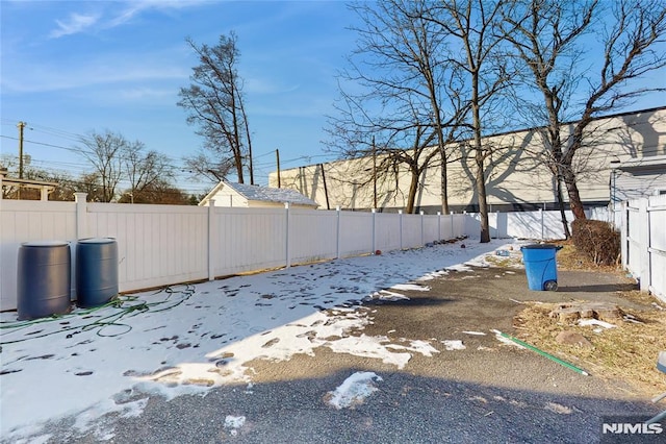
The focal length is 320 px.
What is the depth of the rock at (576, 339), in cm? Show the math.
Opposite edges: (555, 339), (592, 344)
True span ≈ 37.9 cm
Span in pixels = √((592 - 555)² + (344 - 339)²) = 37 px
Depth = focal length × true span / span in pixels = 320 × 37.9 / 37 = 327.8 cm
